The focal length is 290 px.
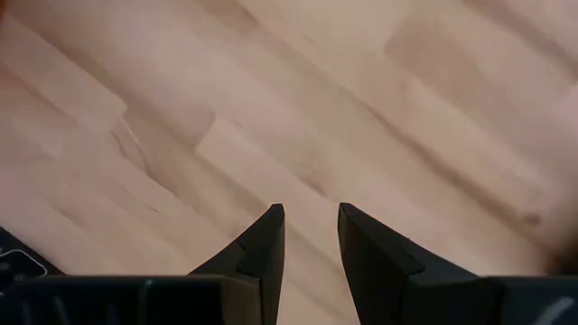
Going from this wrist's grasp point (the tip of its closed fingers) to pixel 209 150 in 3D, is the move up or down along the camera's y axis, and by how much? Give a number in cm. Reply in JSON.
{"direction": "up", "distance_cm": 3.1}

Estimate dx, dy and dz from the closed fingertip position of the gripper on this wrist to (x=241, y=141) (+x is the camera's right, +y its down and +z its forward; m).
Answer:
(-0.054, -0.040, 0.172)

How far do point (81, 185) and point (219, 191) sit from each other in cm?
14.6

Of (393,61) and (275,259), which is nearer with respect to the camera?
(275,259)

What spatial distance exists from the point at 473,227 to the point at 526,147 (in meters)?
0.09

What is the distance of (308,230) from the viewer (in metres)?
0.28

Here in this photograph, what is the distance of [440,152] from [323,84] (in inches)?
4.86

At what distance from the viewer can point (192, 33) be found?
0.897 feet

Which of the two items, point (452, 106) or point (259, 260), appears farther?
point (452, 106)

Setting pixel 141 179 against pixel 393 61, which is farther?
pixel 141 179

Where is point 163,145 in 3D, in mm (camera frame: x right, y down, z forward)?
(-121, -18, 288)

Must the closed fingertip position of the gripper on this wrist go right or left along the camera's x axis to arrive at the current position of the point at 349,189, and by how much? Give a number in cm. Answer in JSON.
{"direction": "right", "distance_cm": 4.9}

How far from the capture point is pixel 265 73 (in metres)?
0.27

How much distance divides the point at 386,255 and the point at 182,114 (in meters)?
0.26

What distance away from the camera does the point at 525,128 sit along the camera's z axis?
0.849 ft

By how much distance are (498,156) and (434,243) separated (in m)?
0.10

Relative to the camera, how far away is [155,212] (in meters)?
0.30

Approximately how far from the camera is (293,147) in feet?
0.91

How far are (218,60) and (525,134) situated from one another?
0.29 m

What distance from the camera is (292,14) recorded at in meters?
0.26

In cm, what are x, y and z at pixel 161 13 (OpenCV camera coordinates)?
(-11.8, -14.1, 27.4)

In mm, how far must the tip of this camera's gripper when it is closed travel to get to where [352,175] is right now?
174

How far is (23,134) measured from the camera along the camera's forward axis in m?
0.30

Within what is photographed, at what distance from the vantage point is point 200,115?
0.923ft

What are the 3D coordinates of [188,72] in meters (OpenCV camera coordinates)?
(-0.094, -0.087, 0.278)
